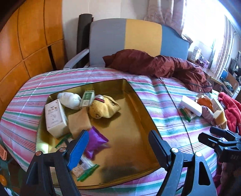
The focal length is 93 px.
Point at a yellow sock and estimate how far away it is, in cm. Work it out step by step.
Location: (105, 108)
Edges: (92, 101), (114, 114)
Size in the image = √((114 - 92)² + (114 - 101)²) = 26 px
Real size ≈ 6.4 cm
Depth = focal length × real size / size in the image = 93 × 6.4 / 26 = 22.9 cm
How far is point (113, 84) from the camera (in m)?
0.308
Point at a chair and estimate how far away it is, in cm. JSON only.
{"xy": [135, 34], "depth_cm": 71.0}
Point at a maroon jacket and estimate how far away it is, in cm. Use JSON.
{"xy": [165, 64], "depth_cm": 35.4}
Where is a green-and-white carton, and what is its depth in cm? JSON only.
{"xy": [87, 99], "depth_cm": 26.4}
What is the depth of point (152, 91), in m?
0.354
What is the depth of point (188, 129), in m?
0.229
